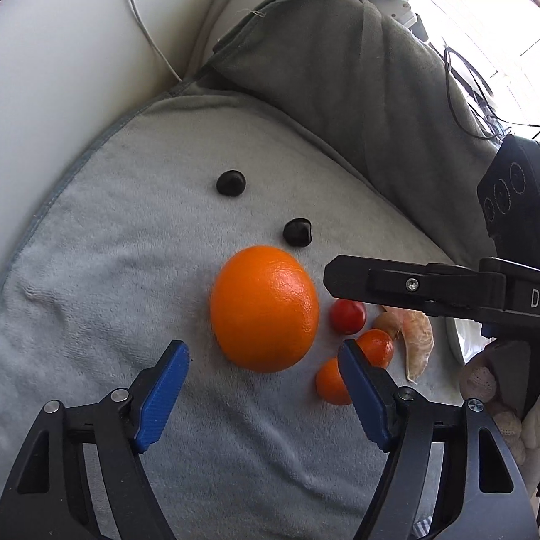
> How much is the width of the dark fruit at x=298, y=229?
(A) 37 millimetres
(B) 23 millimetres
B
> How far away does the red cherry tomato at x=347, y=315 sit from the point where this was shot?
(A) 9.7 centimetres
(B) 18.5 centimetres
B
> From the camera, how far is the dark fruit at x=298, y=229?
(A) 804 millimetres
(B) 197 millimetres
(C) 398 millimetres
B
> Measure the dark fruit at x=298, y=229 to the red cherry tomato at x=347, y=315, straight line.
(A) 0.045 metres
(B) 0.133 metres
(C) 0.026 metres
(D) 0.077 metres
D
